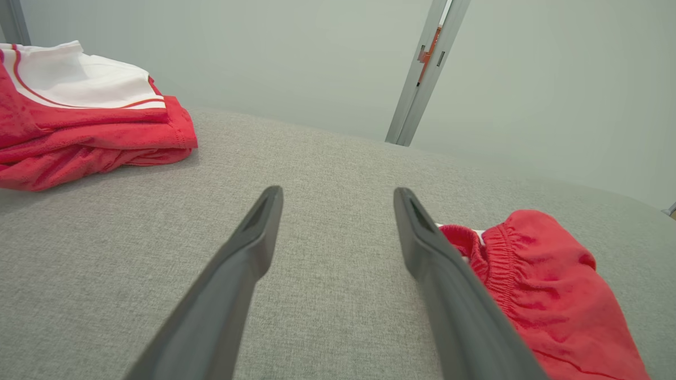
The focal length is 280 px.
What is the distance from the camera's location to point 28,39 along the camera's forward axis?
61.6 centimetres

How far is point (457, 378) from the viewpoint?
0.06 meters

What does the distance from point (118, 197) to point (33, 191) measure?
2.60 inches

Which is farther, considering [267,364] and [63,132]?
[63,132]

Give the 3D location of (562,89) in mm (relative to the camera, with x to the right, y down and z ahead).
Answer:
(568, -256, 691)

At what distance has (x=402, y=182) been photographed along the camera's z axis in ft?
1.15

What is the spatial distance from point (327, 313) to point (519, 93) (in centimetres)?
76.5

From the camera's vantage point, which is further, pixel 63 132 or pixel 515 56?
pixel 515 56

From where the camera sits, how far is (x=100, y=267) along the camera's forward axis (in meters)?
0.18

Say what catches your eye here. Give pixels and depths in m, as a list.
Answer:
- garment (545,291): 0.198 m

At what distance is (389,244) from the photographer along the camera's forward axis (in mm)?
259

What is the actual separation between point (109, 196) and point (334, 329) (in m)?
0.23

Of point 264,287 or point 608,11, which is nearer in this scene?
point 264,287

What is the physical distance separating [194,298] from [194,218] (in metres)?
0.20

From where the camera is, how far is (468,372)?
0.05 metres

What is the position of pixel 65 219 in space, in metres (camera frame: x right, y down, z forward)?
(-0.219, 0.024, 0.208)

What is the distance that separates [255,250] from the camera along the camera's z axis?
0.08 m

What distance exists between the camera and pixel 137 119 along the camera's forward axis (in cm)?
26.1
